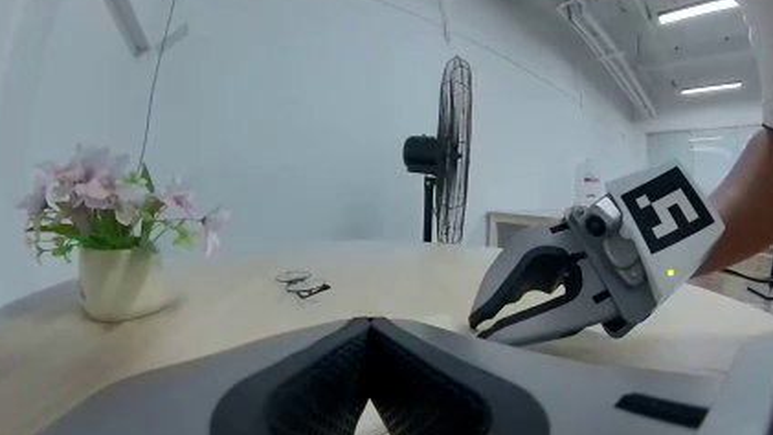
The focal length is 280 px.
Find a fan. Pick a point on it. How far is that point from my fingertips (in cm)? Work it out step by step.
Where the fingertips would meet: pixel (381, 305), depth ≈ 11.0 cm
Fan: pixel (441, 156), depth ≈ 101.1 cm
Forward = object depth - fingertip depth = 101.1 - 11.0 = 90.1 cm
Right of the fingertips ≈ 28.9 cm
Down from the fingertips ≈ -13.3 cm
Distance = √(forward² + right² + down²) = √(90.1² + 28.9² + (-13.3)²) = 95.6 cm
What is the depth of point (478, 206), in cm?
198.4
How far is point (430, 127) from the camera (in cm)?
177.6
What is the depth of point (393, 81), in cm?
165.9
